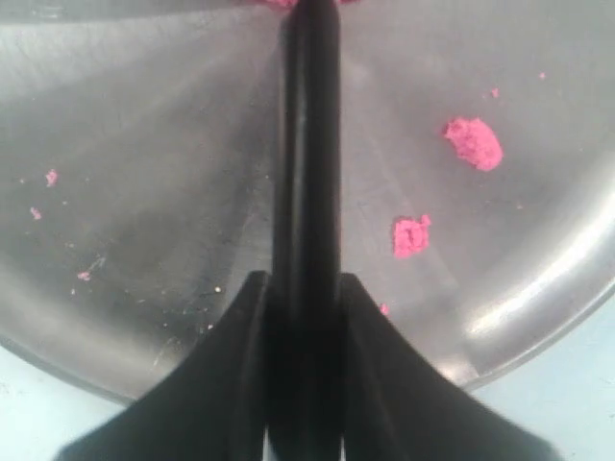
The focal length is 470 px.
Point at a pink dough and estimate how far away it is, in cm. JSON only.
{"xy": [475, 141], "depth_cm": 14.6}
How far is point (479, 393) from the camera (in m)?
0.168
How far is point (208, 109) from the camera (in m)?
0.141
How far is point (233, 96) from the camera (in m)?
0.140
